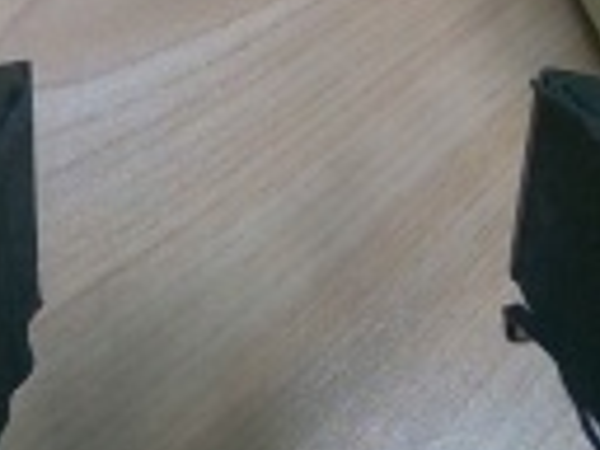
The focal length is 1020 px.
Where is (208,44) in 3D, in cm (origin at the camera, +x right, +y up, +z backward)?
(-1.4, 2.7, -14.7)

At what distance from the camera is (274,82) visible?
14.8 centimetres

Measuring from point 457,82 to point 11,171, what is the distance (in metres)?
0.09

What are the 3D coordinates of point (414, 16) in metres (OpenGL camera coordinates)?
(0.018, 0.034, -0.164)

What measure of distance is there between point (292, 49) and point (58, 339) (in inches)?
2.30

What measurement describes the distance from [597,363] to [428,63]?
0.255ft

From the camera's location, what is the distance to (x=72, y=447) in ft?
0.38

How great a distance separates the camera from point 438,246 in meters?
0.15

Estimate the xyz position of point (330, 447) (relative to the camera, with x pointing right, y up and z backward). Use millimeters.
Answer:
(3, -26, -126)

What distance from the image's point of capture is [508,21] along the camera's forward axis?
0.565 feet

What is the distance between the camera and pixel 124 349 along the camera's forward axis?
12.2cm

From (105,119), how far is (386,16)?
0.05 metres

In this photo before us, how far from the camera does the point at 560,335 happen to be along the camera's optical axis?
3.92 inches

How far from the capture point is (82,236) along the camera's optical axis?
126 millimetres

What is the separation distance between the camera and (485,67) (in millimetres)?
165

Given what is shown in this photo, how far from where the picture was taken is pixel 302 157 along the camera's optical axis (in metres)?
0.14
